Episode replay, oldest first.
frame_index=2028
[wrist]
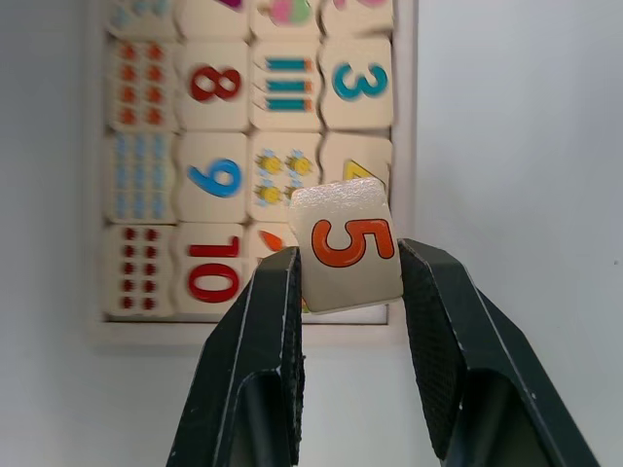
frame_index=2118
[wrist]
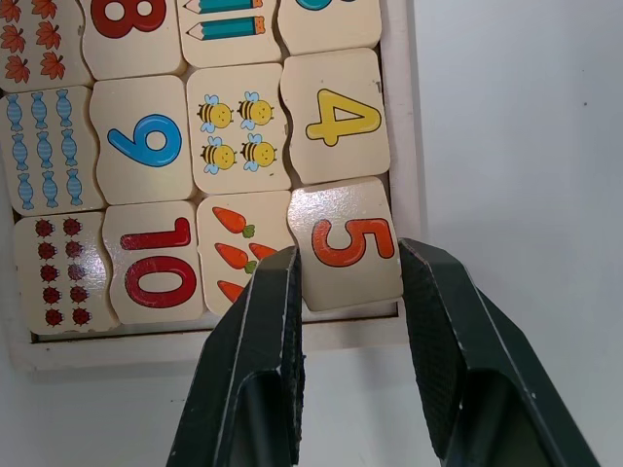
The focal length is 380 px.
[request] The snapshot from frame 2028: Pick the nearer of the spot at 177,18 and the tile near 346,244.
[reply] The tile near 346,244
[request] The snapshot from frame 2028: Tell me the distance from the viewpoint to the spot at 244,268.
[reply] About 14.8cm
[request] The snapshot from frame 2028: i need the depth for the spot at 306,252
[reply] About 10.1cm
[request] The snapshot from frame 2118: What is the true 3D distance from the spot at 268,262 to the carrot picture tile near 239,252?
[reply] About 2.2cm
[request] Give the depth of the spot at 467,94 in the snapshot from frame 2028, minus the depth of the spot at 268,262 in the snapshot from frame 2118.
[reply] 6.3cm
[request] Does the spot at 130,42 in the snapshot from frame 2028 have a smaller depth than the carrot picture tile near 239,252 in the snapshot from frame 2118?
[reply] No
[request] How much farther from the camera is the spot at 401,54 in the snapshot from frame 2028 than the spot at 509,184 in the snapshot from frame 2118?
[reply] 3.7cm
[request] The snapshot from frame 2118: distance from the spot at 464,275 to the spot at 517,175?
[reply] About 5.4cm
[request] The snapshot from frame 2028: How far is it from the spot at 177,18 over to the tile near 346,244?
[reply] About 11.6cm
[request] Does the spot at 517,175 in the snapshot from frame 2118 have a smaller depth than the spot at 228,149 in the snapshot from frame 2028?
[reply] Yes
